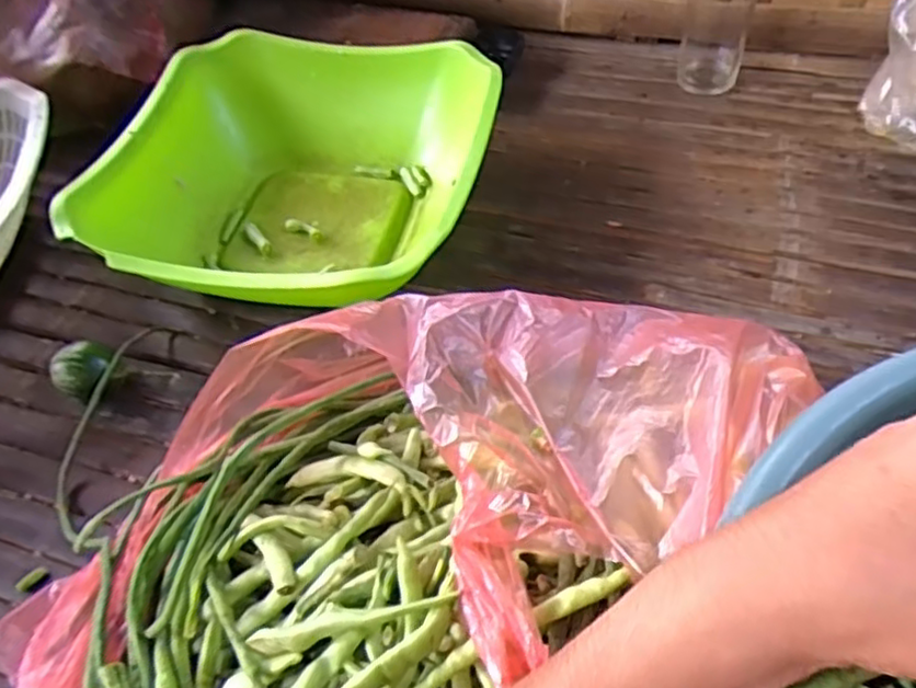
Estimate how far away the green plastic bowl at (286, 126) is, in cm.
57.3
